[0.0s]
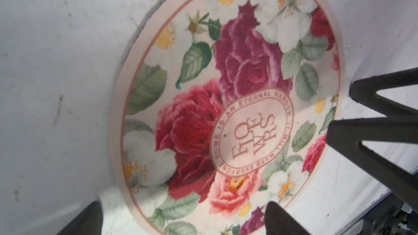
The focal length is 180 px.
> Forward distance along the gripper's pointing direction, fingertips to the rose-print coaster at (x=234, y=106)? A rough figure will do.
Still 0.04 m.
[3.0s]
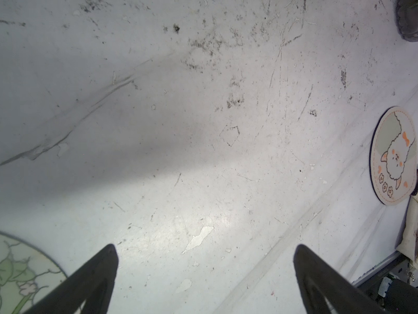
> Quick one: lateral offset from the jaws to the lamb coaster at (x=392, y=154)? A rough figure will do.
My estimate is 0.35 m right.
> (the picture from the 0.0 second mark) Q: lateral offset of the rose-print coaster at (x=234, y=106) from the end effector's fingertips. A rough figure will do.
Approximately 0.03 m right.
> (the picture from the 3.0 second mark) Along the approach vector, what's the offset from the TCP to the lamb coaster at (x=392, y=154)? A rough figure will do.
0.24 m in the pointing direction.
